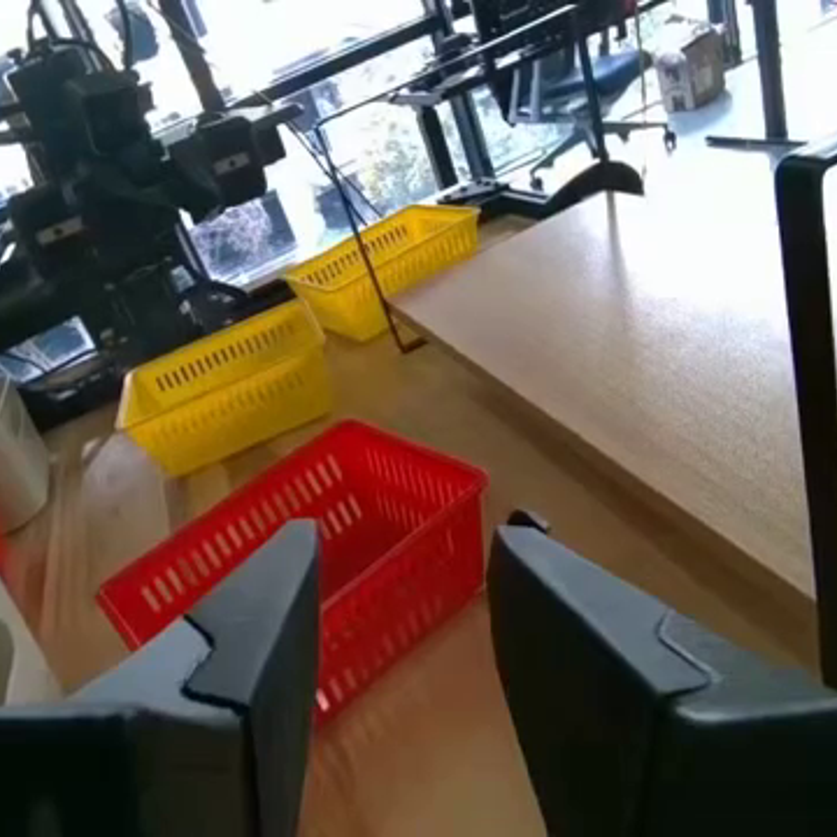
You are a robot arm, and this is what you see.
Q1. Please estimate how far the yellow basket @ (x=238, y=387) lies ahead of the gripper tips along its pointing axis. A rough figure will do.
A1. 40 centimeters

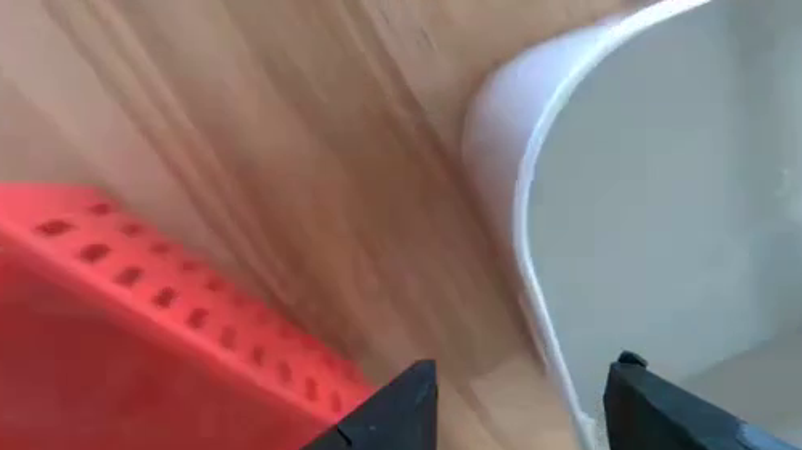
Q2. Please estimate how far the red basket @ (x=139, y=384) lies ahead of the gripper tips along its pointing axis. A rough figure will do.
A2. 3 centimeters

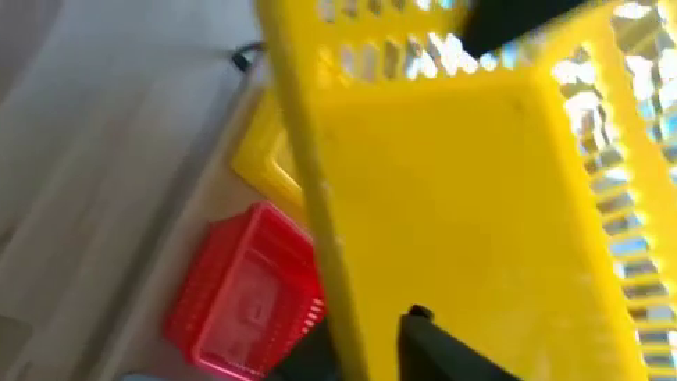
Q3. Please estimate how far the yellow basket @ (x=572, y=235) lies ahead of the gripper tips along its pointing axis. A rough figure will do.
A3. 9 centimeters

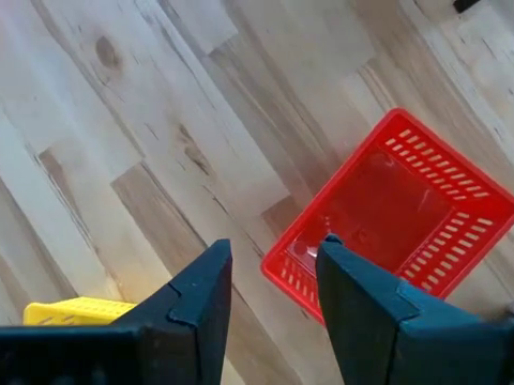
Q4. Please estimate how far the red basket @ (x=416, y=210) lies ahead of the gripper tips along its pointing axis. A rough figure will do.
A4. 18 centimeters

